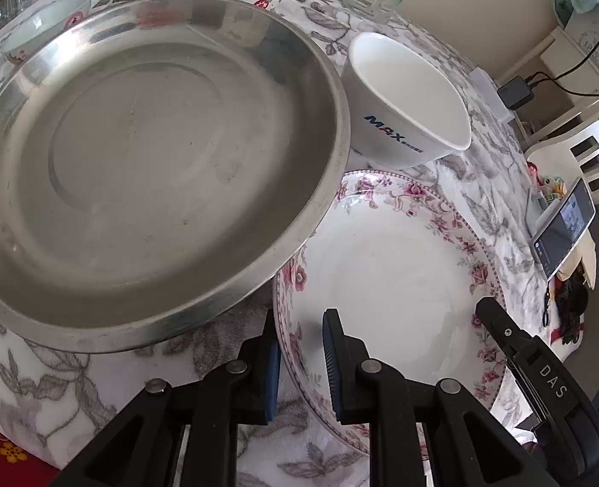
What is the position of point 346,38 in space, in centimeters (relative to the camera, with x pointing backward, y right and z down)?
(-23.4, 5.5, -24.0)

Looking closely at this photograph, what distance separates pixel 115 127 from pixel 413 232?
20.1cm

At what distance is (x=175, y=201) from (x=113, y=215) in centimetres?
3.2

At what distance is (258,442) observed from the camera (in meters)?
0.116

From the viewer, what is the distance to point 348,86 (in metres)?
0.141

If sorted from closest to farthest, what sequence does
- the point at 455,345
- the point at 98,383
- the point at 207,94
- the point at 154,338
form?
the point at 154,338, the point at 98,383, the point at 207,94, the point at 455,345

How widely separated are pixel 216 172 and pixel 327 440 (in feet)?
0.547

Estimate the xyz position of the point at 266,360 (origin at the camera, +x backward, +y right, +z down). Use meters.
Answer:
(-0.081, -0.011, 0.039)

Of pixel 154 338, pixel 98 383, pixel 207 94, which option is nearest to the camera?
pixel 154 338

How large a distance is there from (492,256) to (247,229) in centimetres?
23.6

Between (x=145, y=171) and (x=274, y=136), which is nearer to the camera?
(x=145, y=171)

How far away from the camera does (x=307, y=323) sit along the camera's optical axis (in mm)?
127

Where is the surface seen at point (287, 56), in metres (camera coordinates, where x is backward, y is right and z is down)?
(-0.134, -0.007, -0.117)

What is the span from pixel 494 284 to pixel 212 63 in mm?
259

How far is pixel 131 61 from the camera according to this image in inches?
4.77

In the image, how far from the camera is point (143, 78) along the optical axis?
0.123 meters

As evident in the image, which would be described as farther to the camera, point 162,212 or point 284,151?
point 284,151

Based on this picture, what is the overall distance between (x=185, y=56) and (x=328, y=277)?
17.7 centimetres

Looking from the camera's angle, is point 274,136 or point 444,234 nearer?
point 274,136

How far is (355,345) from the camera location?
0.299 ft

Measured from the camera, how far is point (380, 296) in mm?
152

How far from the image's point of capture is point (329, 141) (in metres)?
0.114

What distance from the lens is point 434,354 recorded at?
151 mm
